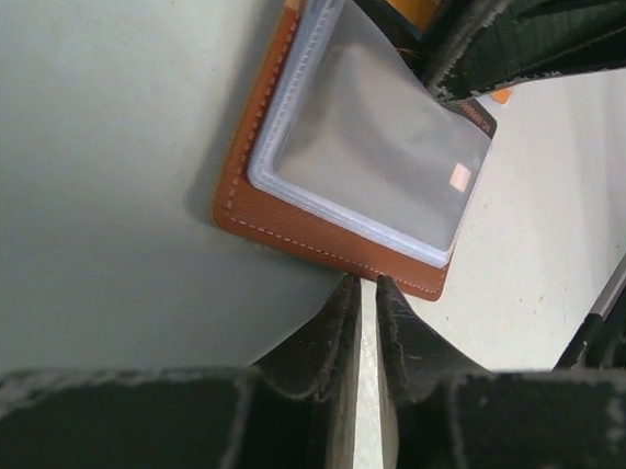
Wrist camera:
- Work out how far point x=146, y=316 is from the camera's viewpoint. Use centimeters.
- Approximately 11.3 cm
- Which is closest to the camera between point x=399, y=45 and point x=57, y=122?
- Point x=57, y=122
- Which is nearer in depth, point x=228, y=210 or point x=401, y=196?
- Point x=228, y=210
